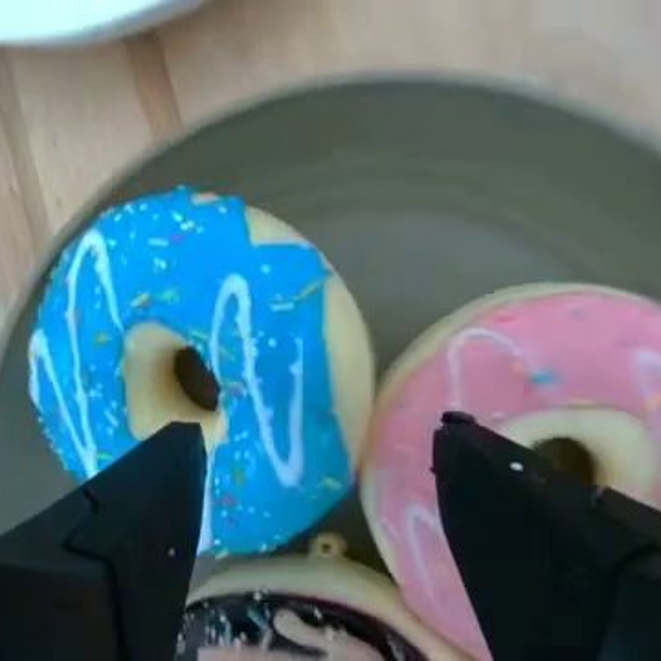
**Question:** To set a cup at the far right of the pair in the image, next to which object should it go, the pink donut at (555,349) or the blue sprinkled donut at (188,272)?
**Answer:** The pink donut.

**Question:** If a tracker's offset is estimated x minus true x (rightward positive), and it put the estimate on the blue sprinkled donut at (188,272) when the truth was the pink donut at (555,349), is the offset positive or negative?
**Answer:** Negative.

